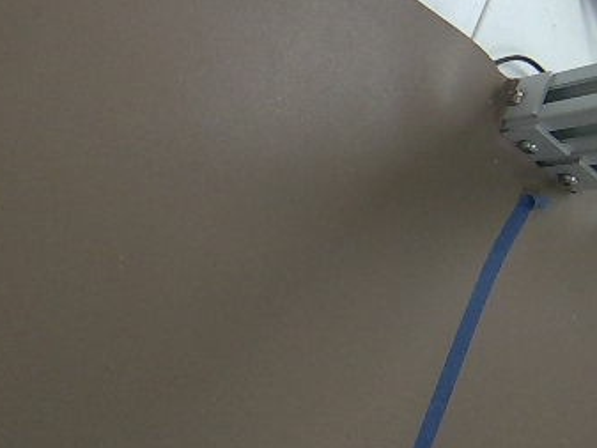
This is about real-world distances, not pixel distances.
Point (31, 20) and point (29, 108) sit about 3 cm from each other.
The range from the camera to point (489, 262) is 43 cm.
The depth of point (31, 20) is 31 cm.
In this photo, of point (323, 62) and point (105, 402), the one closer to the camera is point (105, 402).
Judging by eye, point (333, 305) is 38 cm from the camera.
The depth of point (29, 108) is 31 cm.
The real-world distance between point (323, 62) and point (167, 167) is approximately 9 cm.
The camera is separated from point (167, 167) by 34 cm.
